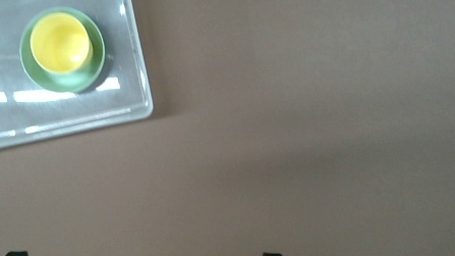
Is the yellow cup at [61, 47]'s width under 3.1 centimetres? no
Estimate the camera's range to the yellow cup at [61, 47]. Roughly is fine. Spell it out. fifty-four centimetres
